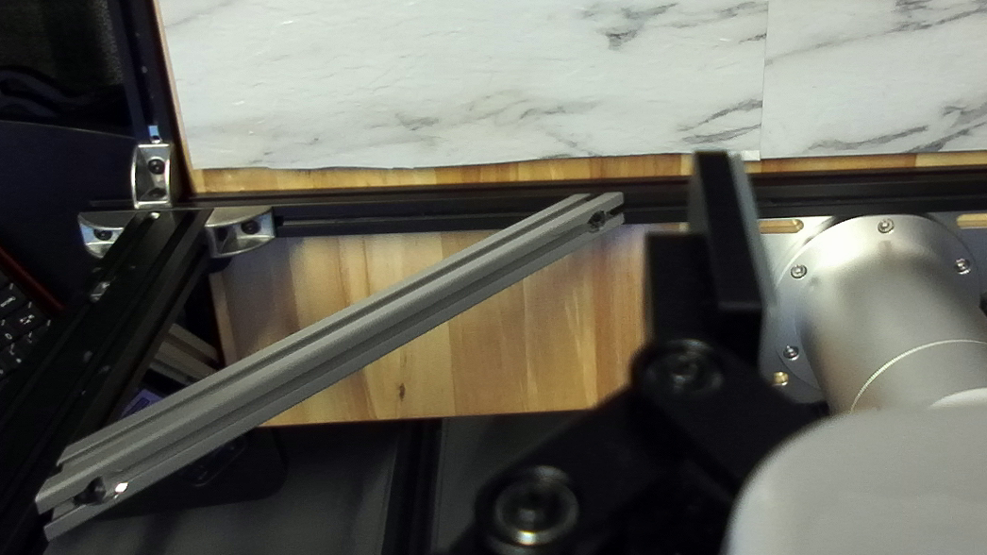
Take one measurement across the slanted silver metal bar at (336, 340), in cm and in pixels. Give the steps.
Physical size ≈ 29.1 cm
Endpoints: (37, 504), (606, 193)
Apparent size = √((606 - 37)² + (504 - 193)²) = 648 px
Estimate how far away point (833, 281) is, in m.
0.54
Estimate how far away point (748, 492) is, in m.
0.07
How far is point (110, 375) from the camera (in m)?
0.40
